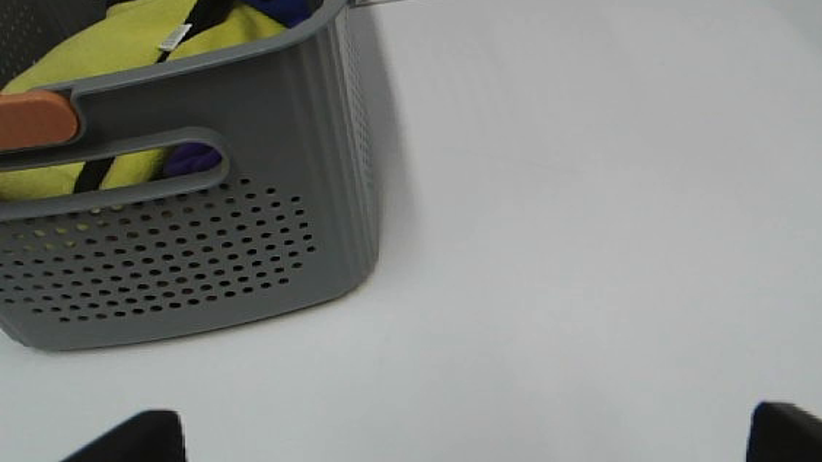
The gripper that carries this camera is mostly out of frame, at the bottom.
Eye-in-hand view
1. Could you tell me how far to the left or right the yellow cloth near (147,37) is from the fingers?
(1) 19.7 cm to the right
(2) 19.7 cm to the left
2
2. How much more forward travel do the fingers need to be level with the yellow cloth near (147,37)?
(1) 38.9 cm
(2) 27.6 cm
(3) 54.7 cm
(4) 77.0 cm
1
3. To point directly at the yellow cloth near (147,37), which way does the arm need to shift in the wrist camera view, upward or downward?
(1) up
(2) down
1
